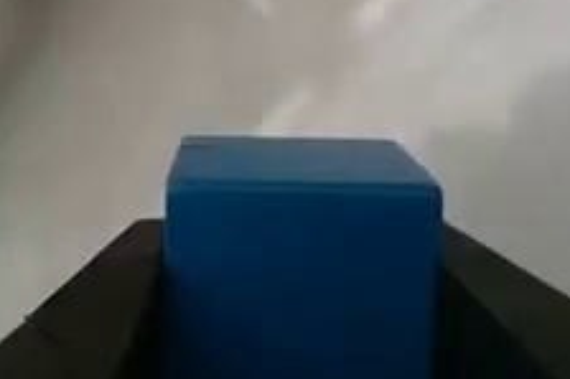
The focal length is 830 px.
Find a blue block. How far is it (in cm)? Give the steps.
Location: (301, 217)
Endpoints: (167, 278), (437, 290)
Size in the image = √((437 − 167)² + (290 − 278)²) = 270 px
Real size ≈ 2.9 cm
Depth = focal length × real size ÷ size in the image = 830 × 2.9 ÷ 270 = 8.9 cm
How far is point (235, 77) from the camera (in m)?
0.236
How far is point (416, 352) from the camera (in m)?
0.088
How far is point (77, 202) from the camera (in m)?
0.259
